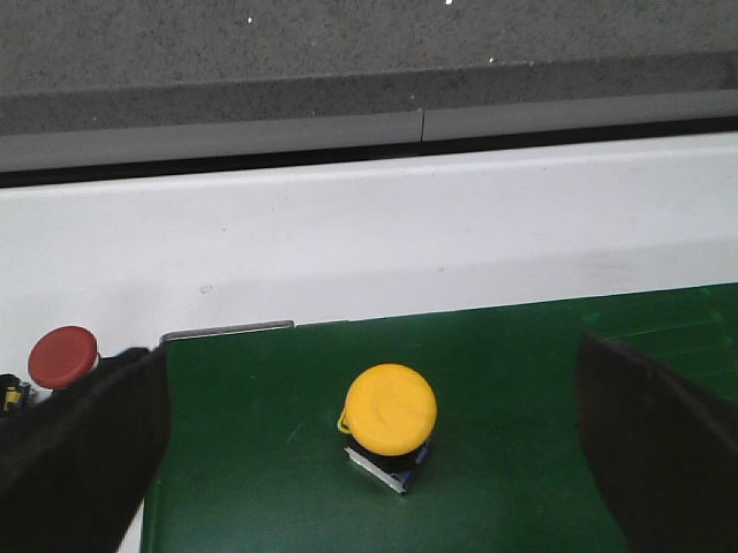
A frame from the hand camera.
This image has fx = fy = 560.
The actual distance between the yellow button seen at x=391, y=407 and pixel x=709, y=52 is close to 36 cm.
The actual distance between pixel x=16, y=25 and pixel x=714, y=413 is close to 54 cm.
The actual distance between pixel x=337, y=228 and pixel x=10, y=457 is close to 39 cm.
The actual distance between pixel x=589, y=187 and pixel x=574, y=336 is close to 19 cm.
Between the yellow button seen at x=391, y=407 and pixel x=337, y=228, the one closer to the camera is the yellow button seen at x=391, y=407.
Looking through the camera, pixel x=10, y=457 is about 6 cm away.
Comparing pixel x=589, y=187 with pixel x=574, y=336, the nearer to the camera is pixel x=574, y=336.
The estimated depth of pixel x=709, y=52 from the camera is 42 cm.
